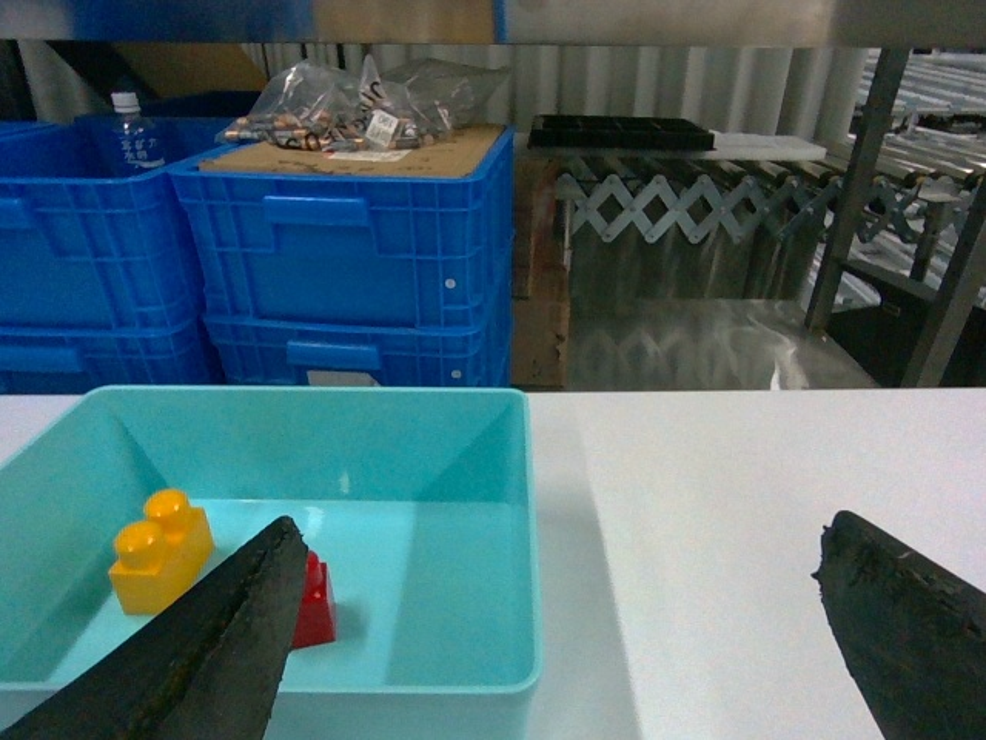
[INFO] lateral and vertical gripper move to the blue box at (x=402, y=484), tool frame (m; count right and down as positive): [-0.088, 0.234]
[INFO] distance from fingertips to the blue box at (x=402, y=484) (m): 0.387
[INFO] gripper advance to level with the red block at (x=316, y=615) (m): 0.163
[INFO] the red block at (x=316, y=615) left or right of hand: left
